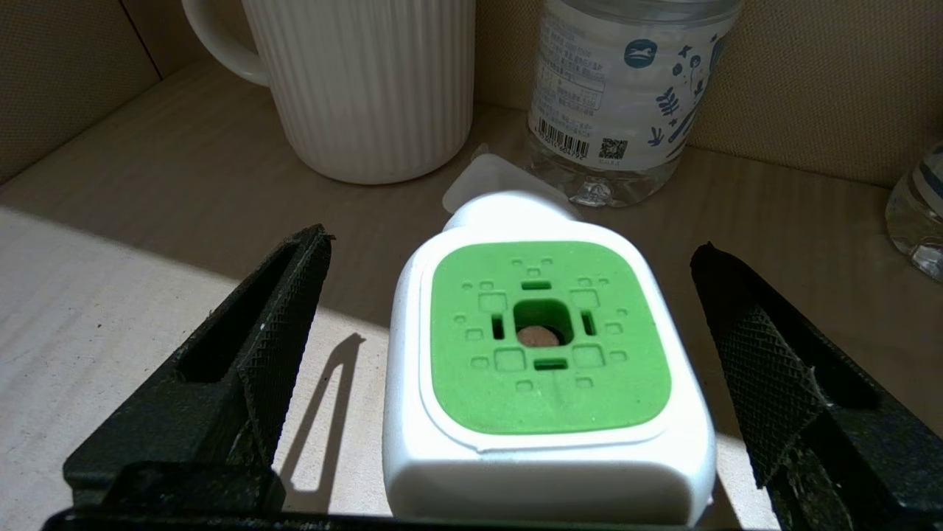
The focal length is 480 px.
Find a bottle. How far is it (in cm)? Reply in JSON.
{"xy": [630, 50], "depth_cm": 16.8}
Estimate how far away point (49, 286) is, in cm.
20.8
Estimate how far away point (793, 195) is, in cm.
23.2
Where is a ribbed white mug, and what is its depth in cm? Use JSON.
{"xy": [365, 67], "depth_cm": 19.4}
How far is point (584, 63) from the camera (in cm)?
17.7
